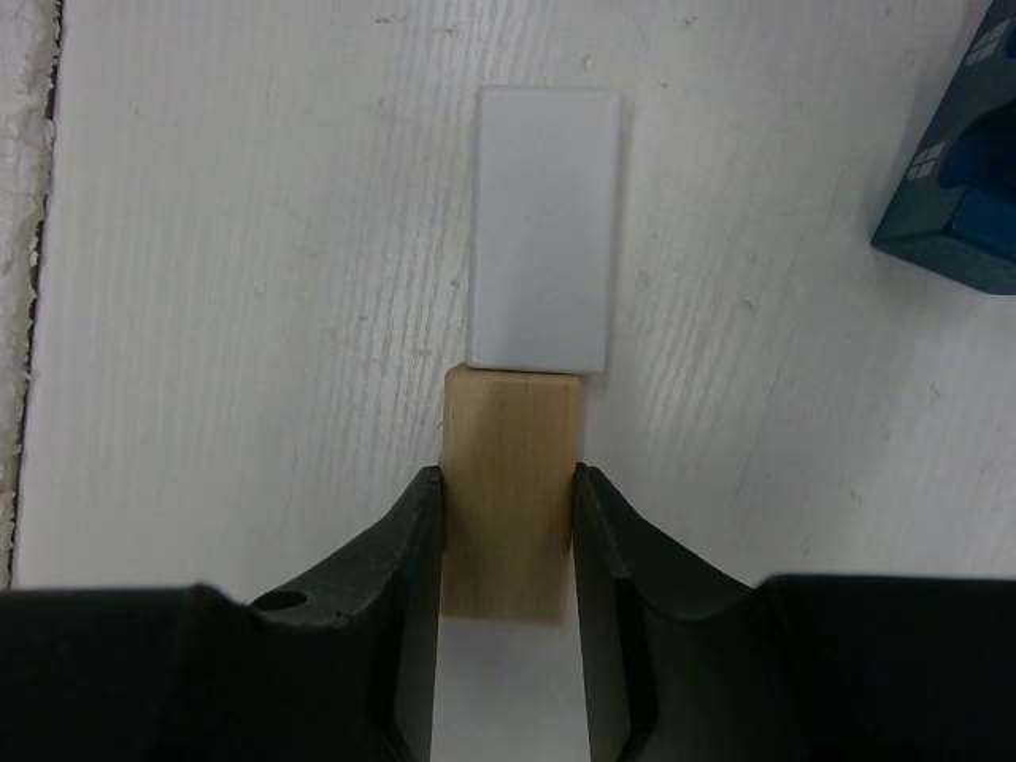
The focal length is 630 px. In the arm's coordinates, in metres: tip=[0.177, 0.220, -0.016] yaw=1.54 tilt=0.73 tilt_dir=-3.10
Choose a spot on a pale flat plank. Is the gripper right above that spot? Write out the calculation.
Pale flat plank: pixel (545, 230)
Where the gripper would land: (515, 466)
Error right in the image ~ 0.007 m
Error up in the image ~ 0.054 m
Image right, in the arm's axes = (cos(yaw), sin(yaw)) = (cos(1.54), sin(1.54)) = (0.031, 1.000)
Image up, in the arm's axes = (-sin(yaw), cos(yaw)) = (-1.000, 0.031)
Move = error right * image right + error up * image up = 0.007 * (0.031, 1.000) + 0.054 * (-1.000, 0.031) = (-0.054, 0.009) m
Goal = tip + move = (0.177, 0.220) + (-0.054, 0.009) = (0.123, 0.229) m
Length of the move = sqrt((-0.054)**2 + 0.009**2) = 0.055 m
Lined up (within 0.02 m)? 0.055 >= 0.02, so no
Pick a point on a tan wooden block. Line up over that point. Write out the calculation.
Tan wooden block: pixel (511, 429)
Where the gripper would land: (515, 466)
Error right in the image ~ 0.000 m
Error up in the image ~ 0.012 m
Image right, in the arm's axes = (cos(yaw), sin(yaw)) = (cos(1.54), sin(1.54)) = (0.031, 1.000)
Image up, in the arm's axes = (-sin(yaw), cos(yaw)) = (-1.000, 0.031)
Move = error right * image right + error up * image up = 0.000 * (0.031, 1.000) + 0.012 * (-1.000, 0.031) = (-0.012, 0.000) m
Goal = tip + move = (0.177, 0.220) + (-0.012, 0.000) = (0.165, 0.220) m
Length of the move = sqrt((-0.012)**2 + 0.000**2) = 0.012 m
Lined up before the move (within 0.02 m)? 0.012 < 0.02, so yes
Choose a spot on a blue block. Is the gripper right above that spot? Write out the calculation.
Blue block: pixel (969, 223)
Where the gripper would land: (515, 466)
Error right in the image ~ 0.082 m
Error up in the image ~ 0.053 m
Image right, in the arm's axes = (cos(yaw), sin(yaw)) = (cos(1.54), sin(1.54)) = (0.031, 1.000)
Image up, in the arm's axes = (-sin(yaw), cos(yaw)) = (-1.000, 0.031)
Move = error right * image right + error up * image up = 0.082 * (0.031, 1.000) + 0.053 * (-1.000, 0.031) = (-0.050, 0.084) m
Goal = tip + move = (0.177, 0.220) + (-0.050, 0.084) = (0.127, 0.304) m
Length of the move = sqrt((-0.050)**2 + 0.084**2) = 0.098 m
Lined up (within 0.02 m)? 0.098 >= 0.02, so no
